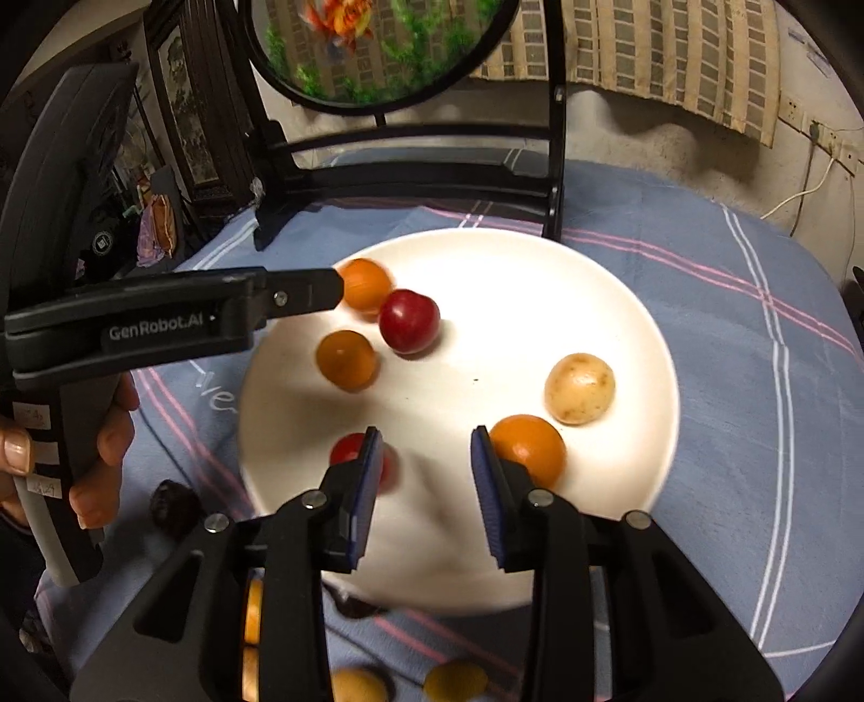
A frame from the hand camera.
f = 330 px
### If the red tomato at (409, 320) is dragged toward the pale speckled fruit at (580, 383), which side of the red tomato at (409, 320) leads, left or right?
right

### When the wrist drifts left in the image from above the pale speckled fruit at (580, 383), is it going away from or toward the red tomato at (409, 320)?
toward

